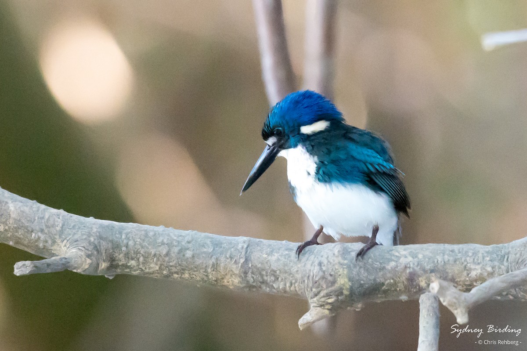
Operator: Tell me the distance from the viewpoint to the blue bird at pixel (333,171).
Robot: 28.4 centimetres
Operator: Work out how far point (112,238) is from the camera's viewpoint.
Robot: 29.1 centimetres
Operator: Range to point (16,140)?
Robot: 32.7 centimetres
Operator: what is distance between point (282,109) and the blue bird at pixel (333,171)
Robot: 3.7 centimetres
